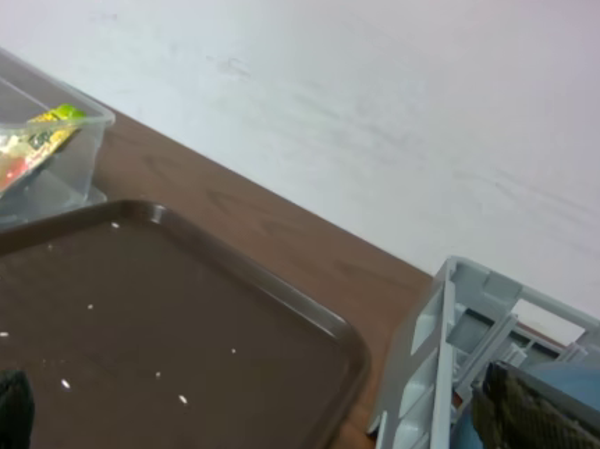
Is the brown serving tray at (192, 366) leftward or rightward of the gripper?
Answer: The brown serving tray at (192, 366)? left.
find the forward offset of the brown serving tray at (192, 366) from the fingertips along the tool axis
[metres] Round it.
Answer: Something like 0.19 metres.
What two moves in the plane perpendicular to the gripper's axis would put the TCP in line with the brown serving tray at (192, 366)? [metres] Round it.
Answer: You'd move 0.04 metres left and 0.15 metres down.
